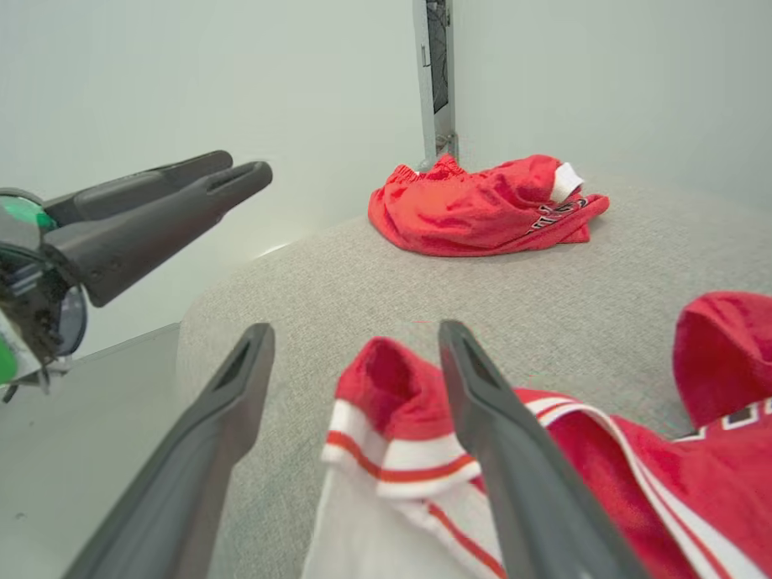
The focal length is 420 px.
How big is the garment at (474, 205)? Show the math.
True size ~ 21.4 cm
Edge pixels: (369, 205), (608, 205)
Size in the image = 608 - 369 = 239 px
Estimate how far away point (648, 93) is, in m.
0.622
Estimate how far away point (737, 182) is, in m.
0.558
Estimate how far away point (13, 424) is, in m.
0.749
